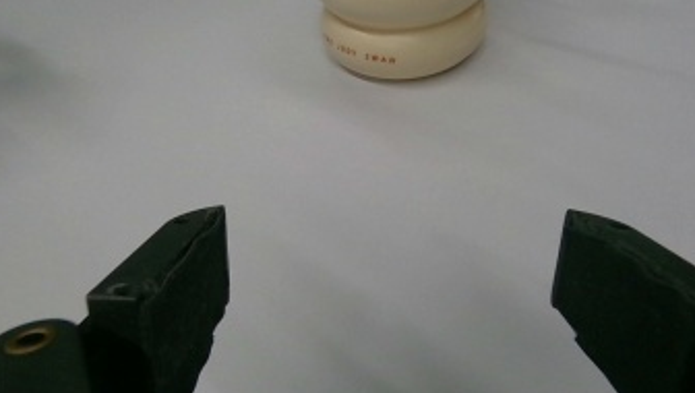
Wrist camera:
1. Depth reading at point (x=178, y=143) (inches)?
9.9 inches.
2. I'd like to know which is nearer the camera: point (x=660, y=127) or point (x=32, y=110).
Point (x=660, y=127).
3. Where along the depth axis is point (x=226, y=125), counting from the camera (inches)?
10.1 inches.
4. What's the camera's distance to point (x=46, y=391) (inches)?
2.1 inches.
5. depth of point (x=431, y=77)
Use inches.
10.2 inches.
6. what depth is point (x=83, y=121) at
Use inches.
10.9 inches.
